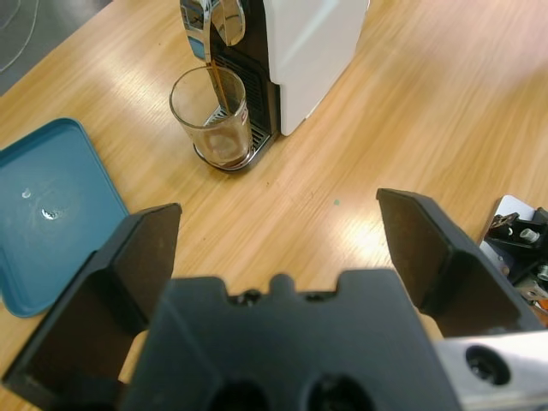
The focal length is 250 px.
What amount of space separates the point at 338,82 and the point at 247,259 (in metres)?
0.29

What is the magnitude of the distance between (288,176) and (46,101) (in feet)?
1.26

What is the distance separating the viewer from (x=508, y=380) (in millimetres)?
43

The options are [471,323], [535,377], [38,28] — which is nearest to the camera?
[535,377]

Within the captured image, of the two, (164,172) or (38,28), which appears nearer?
(164,172)

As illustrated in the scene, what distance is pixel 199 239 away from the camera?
315 millimetres

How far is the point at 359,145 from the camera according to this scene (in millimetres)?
349

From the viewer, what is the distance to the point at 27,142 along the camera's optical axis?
0.35 meters

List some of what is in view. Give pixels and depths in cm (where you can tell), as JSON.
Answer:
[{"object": "glass", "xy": [214, 120]}, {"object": "little dark coffee", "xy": [224, 152], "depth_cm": 28.1}, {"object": "thin brown stream", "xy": [220, 87], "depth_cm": 28.7}]

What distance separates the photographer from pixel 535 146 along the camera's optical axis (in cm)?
34.3

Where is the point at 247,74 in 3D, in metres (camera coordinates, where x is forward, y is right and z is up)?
(0.248, -0.031, 0.144)

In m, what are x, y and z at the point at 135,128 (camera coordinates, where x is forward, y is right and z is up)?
(0.360, -0.204, 0.132)

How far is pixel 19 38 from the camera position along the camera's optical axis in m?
1.44

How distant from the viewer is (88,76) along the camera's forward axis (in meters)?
0.39

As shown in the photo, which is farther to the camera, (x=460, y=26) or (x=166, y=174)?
(x=460, y=26)

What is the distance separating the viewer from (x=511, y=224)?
281 mm

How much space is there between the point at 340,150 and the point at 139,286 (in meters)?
0.32

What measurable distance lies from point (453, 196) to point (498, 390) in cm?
34.5
